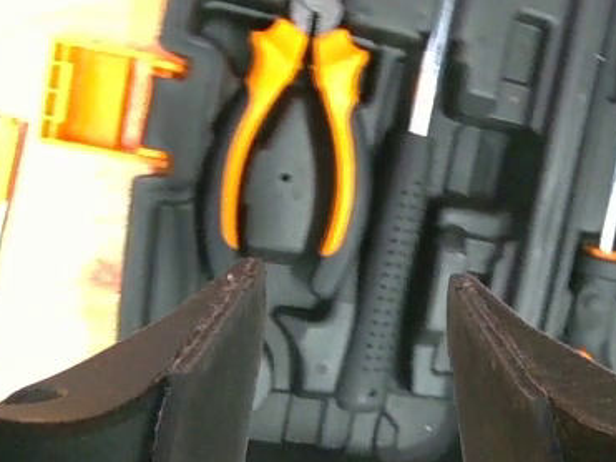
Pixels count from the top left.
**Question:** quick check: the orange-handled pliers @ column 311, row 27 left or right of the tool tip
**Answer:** Should be left.

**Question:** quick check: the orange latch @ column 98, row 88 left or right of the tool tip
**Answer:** Should be left.

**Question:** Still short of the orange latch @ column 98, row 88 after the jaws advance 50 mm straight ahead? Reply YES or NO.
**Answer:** YES

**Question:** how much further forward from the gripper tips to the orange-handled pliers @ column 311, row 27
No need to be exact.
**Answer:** 11 cm.

